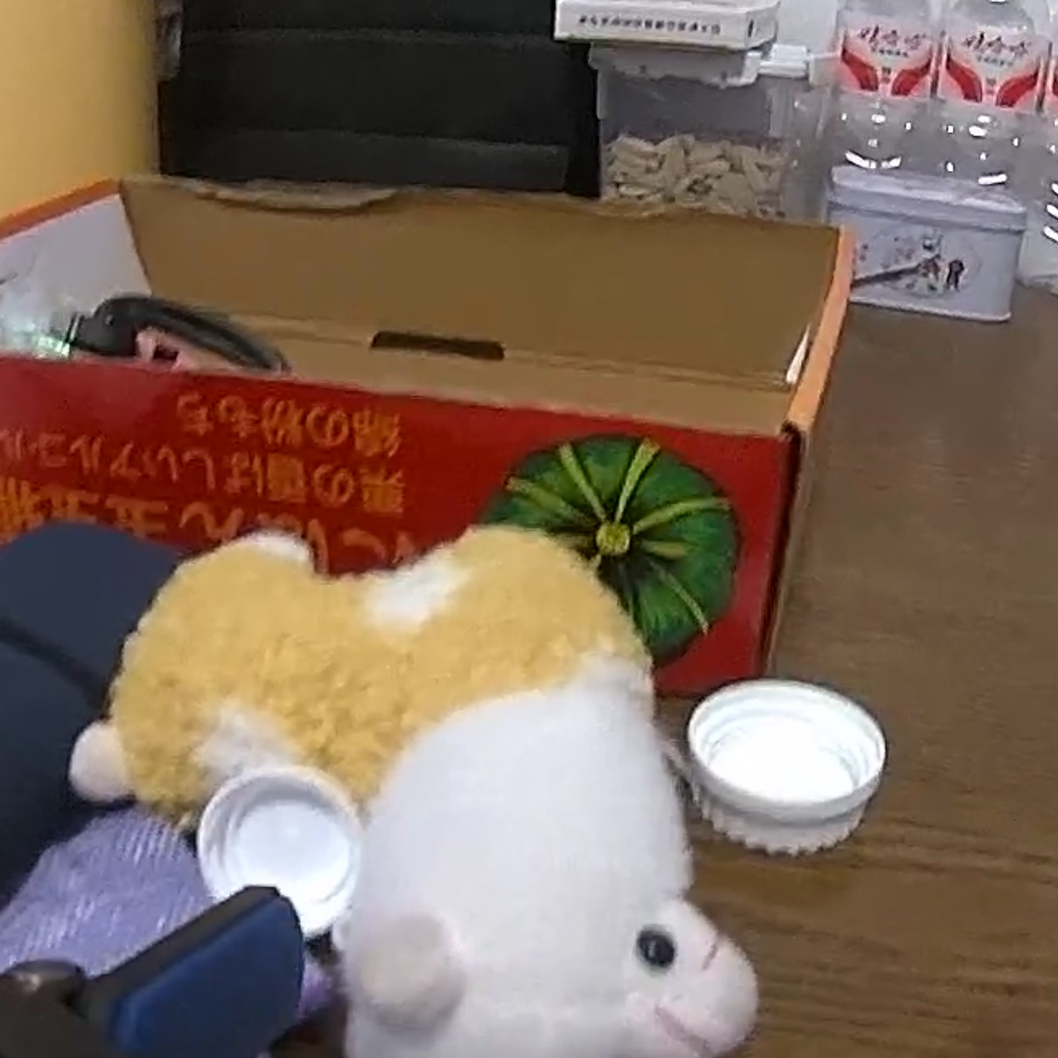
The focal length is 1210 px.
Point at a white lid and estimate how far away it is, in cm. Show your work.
Location: (789, 750)
Opposite edges: (688, 751), (884, 751)
Size in pixels = 884 - 688 = 196 px
Real size: about 4.1 cm
Depth = focal length * real size / size in pixels = 1210 * 4.1 / 196 = 25.3 cm
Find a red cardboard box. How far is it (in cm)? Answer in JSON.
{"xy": [609, 378], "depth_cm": 47.5}
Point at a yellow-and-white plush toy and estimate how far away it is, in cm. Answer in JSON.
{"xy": [529, 955], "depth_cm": 16.2}
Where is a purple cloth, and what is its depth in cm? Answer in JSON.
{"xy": [107, 889], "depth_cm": 18.9}
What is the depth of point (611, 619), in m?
0.22
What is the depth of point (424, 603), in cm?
21.0
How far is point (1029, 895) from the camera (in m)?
0.24
